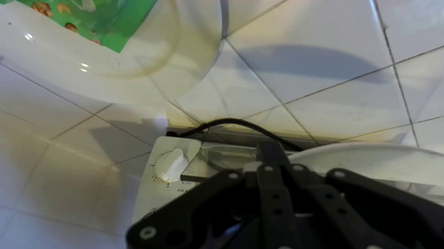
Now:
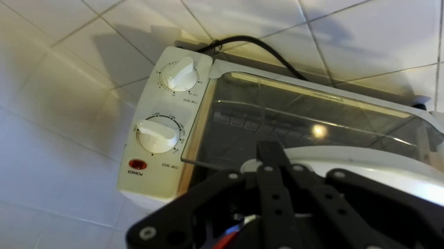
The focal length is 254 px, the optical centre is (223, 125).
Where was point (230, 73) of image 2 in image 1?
[219, 152]
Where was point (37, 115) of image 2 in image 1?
[43, 208]
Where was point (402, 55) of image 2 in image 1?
[376, 121]
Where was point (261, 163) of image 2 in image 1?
on the gripper
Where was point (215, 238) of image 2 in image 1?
on the gripper
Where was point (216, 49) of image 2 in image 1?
[204, 130]
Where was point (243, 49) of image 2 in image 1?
[229, 128]
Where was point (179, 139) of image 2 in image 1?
hidden
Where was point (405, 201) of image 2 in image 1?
on the gripper
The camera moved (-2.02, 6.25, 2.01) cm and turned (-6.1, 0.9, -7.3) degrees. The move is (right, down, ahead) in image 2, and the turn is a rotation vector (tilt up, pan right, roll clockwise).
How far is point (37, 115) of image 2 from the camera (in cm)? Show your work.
In image 1: (43, 208)
Lens distortion: small
With the camera's turn undone = (43, 208) rotated by (6.1, -0.9, 7.3) degrees = (34, 157)
Parallax in y = 157 - 115 = 42 px
Pixels from centre = 157 - 125 = 32 px
Depth = (focal length * move down - pixels from centre * move ahead) / parallax = (254 * 6.25 - 32 * 2.01) / 42 = (1587.5 - 64.32) / 42 = 1523.18 / 42 = 36.3 cm
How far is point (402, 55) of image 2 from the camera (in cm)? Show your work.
In image 1: (376, 121)
Lens distortion: small
With the camera's turn undone = (376, 121) rotated by (6.1, -0.9, 7.3) degrees = (372, 113)
Parallax in y = 113 - 55 = 58 px
Pixels from centre = 113 - 125 = -12 px
Depth = (focal length * move down - pixels from centre * move ahead) / parallax = (254 * 6.25 - (-12) * 2.01) / 58 = (1587.5 - (-24.12)) / 58 = 1611.62 / 58 = 27.8 cm
